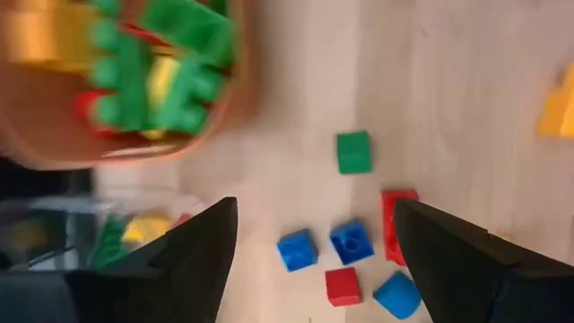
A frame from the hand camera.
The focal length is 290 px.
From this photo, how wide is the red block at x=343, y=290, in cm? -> 3.2 cm wide.
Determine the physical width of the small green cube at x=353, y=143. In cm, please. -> 3.1 cm wide.
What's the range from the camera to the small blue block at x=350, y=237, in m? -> 0.273 m from the camera.
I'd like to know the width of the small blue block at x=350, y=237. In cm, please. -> 3.2 cm wide.
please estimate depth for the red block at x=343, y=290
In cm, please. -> 28.2 cm or so.
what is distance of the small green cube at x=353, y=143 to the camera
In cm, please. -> It's 27.2 cm away.
